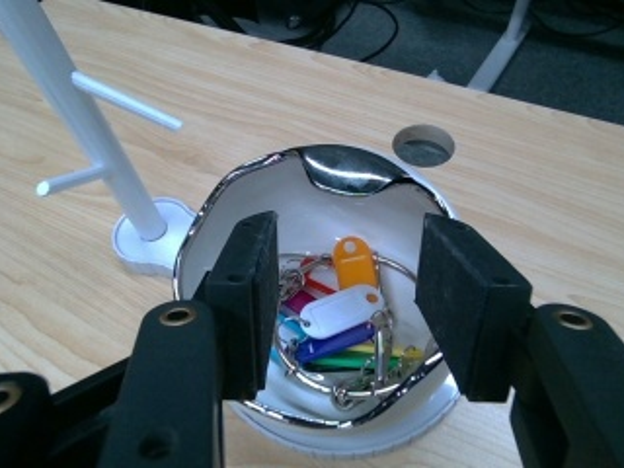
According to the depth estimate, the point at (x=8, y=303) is 30 centimetres from the camera.
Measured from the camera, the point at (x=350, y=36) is 156 centimetres away.
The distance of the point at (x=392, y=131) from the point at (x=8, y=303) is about 32 centimetres.
